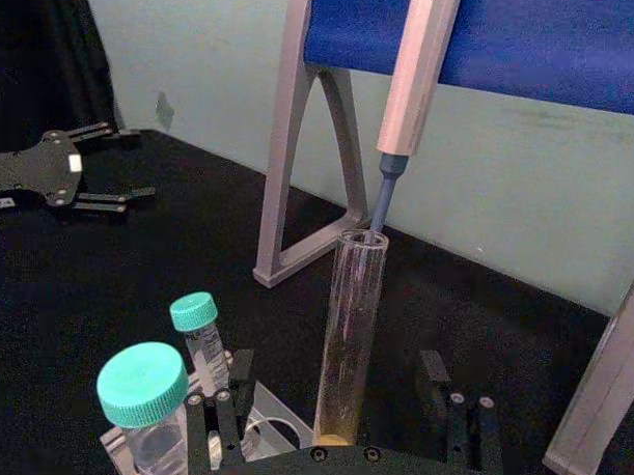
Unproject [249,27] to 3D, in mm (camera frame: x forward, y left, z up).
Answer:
(530, 88, 276)

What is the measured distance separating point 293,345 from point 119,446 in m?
0.161

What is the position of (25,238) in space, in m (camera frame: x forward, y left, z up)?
(0.487, 0.350, -0.001)

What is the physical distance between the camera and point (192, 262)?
441 millimetres

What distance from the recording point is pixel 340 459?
10.0 centimetres

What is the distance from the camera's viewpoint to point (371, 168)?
48.2cm

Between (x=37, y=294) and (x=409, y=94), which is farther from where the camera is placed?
(x=37, y=294)

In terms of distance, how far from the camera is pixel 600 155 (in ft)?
1.043

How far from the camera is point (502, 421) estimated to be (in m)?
0.279

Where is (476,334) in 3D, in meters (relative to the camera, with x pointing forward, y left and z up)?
(0.346, -0.136, -0.082)

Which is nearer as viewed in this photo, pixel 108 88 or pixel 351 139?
pixel 351 139

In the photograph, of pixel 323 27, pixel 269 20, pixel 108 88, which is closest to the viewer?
pixel 323 27

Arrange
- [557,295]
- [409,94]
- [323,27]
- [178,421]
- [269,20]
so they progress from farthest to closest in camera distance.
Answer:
[269,20] → [557,295] → [323,27] → [409,94] → [178,421]

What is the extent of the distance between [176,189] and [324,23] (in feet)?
1.215

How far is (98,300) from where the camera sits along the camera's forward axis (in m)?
0.392

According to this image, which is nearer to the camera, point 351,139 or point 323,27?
point 323,27

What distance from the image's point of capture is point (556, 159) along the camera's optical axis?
1.117 feet

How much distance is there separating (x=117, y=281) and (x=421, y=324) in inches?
11.86

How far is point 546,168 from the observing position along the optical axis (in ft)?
1.146

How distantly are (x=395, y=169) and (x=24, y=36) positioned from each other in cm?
89.2

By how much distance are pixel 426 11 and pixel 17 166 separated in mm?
316

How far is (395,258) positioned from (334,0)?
0.255 metres

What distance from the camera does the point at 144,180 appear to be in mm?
623
